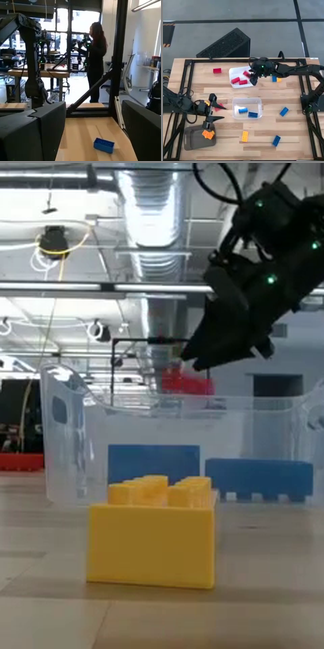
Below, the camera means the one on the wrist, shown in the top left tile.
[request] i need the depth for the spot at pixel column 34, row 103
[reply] 659 mm
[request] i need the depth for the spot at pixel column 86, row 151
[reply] 471 mm
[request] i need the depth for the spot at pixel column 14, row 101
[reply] 2244 mm
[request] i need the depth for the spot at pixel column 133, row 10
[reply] 4400 mm
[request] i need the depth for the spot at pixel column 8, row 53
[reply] 3580 mm
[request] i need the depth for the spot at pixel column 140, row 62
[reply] 4368 mm
